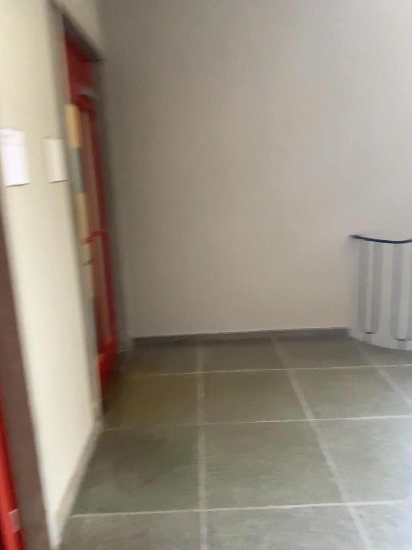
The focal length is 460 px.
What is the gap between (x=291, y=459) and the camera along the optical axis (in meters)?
2.44

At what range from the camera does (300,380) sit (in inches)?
132

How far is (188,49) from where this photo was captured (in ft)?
12.0

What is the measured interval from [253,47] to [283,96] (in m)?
0.45

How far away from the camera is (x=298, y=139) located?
151 inches

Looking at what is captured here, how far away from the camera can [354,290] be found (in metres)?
4.16

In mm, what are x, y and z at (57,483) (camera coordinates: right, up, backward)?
(-686, -967, -2104)

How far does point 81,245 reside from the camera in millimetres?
2859

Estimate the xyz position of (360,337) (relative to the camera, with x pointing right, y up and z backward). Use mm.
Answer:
(1396, -580, -4148)

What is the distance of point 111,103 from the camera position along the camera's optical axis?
3.72 m

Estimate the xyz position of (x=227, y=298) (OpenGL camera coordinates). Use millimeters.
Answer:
(187, -229, -4137)

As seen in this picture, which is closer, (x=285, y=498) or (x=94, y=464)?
(x=285, y=498)

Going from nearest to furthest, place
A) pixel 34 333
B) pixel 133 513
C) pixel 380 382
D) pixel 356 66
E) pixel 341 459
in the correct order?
1. pixel 34 333
2. pixel 133 513
3. pixel 341 459
4. pixel 380 382
5. pixel 356 66

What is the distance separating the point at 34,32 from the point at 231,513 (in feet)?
7.81

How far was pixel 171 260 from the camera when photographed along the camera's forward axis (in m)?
4.04

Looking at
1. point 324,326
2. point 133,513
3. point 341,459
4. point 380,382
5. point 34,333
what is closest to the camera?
point 34,333

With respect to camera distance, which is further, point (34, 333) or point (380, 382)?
point (380, 382)

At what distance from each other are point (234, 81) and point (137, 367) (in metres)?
2.45

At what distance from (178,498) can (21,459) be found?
79cm

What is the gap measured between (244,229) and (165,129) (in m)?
1.08

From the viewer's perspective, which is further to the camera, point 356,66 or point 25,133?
point 356,66

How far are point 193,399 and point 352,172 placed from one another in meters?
2.33

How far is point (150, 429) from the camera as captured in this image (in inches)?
109
